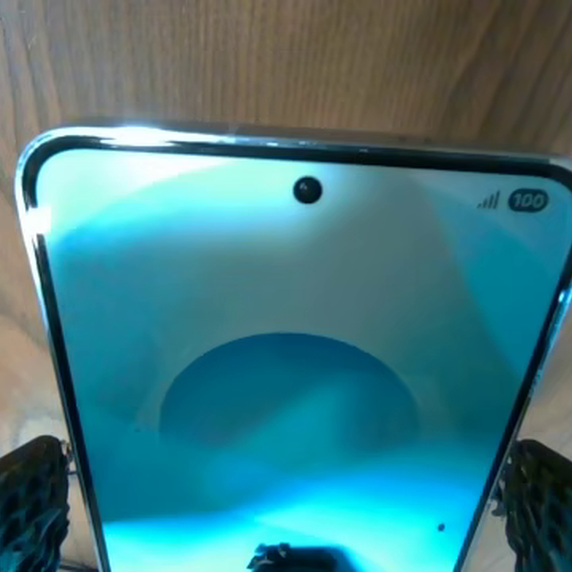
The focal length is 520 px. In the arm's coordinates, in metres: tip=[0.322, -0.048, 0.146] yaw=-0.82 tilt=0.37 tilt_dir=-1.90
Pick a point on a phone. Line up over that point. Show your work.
Phone: at (305, 291)
Where the gripper would land: (212, 98)
Gap right in the image: about 0.005 m
Gap up in the image: about 0.039 m (measured in the arm's xy plane; from this camera angle, the point appears below the landing spot)
Image right, in the arm's axes = (cos(yaw), sin(yaw)) = (cos(-0.82), sin(-0.82)) = (0.682, -0.731)
Image up, in the arm's axes = (-sin(yaw), cos(yaw)) = (0.731, 0.682)
Move = gap right * image right + gap up * image up = 0.005 * (0.682, -0.731) + 0.039 * (0.731, 0.682) = (0.032, 0.023) m
Goal = tip + move = (0.322, -0.048) + (0.032, 0.023) = (0.354, -0.025) m
Distance to move = sqrt(0.032^2 + 0.023^2) = 0.039 m
Lined up to begin with (within 0.02 m)? 0.039 >= 0.02, so no
